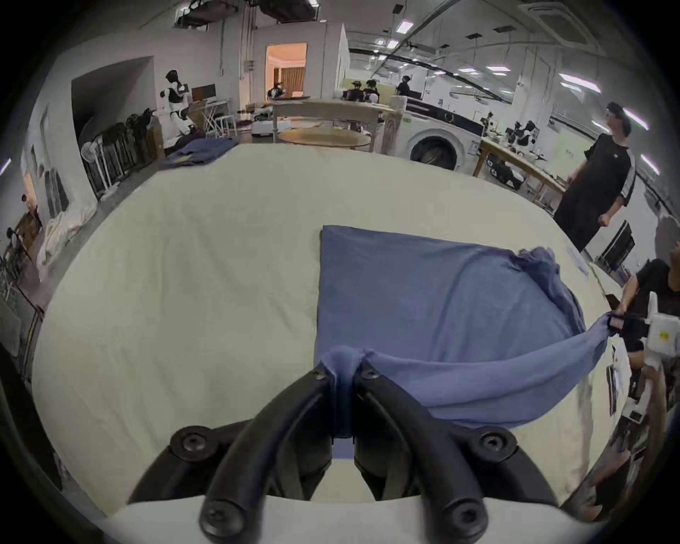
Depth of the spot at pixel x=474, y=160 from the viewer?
1094mm.
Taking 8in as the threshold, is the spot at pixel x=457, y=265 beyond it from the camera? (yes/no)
Yes.
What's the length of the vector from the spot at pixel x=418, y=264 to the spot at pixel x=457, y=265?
73mm.
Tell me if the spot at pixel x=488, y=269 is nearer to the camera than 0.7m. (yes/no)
Yes.
